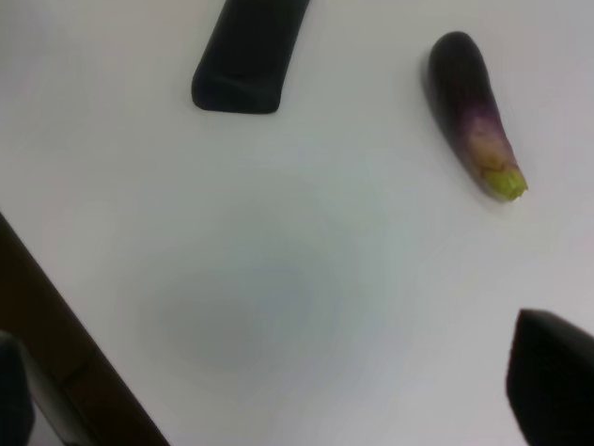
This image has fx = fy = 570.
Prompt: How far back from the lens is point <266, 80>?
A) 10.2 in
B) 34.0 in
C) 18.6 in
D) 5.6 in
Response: C) 18.6 in

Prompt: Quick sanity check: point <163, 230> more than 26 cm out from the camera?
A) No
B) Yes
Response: B) Yes

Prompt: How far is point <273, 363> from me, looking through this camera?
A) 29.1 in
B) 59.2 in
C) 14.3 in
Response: C) 14.3 in

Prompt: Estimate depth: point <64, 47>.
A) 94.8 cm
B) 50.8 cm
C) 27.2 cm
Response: B) 50.8 cm

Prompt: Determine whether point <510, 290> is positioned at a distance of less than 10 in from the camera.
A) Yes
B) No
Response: B) No

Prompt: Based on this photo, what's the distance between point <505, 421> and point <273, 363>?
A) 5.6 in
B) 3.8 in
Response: A) 5.6 in

